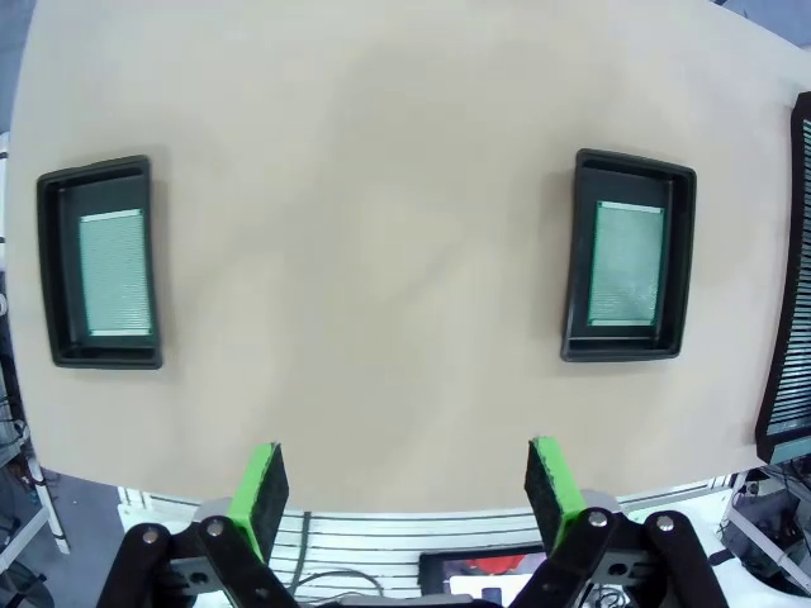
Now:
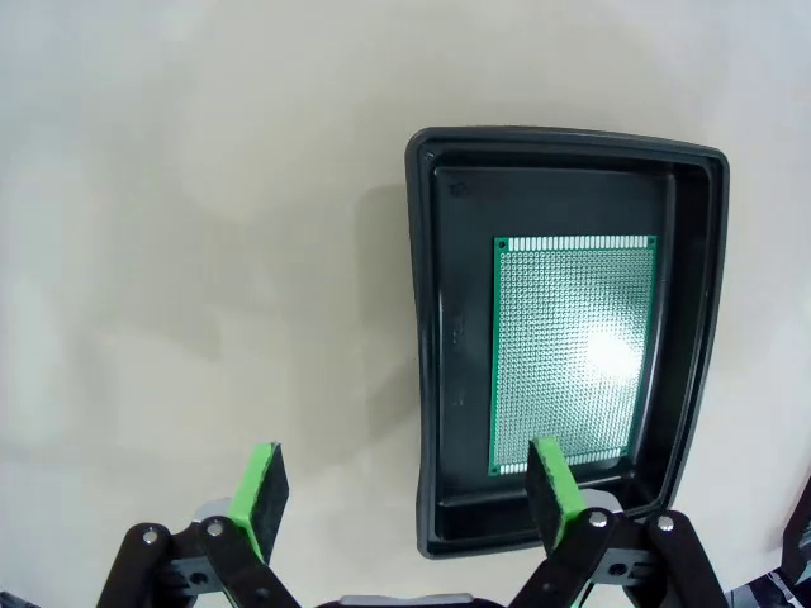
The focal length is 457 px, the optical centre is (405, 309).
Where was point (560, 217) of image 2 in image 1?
[623, 195]
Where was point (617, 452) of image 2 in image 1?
[649, 322]
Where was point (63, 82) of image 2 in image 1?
[391, 83]
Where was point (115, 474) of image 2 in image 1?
[367, 320]
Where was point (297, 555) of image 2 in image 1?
[475, 381]
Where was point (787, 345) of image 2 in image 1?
[736, 280]
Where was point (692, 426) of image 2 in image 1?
[686, 301]
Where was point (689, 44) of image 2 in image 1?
[682, 122]
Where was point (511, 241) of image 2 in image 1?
[603, 202]
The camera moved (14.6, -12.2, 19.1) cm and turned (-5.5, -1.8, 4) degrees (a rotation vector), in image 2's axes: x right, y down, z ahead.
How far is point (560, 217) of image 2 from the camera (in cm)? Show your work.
Match in image 1: (623, 195)
Lens distortion: too large to triangulate
Depth by eye ≈ 18.5 cm
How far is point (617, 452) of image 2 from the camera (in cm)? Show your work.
Match in image 1: (649, 322)
Lens distortion: too large to triangulate
Depth by eye ≈ 22.3 cm
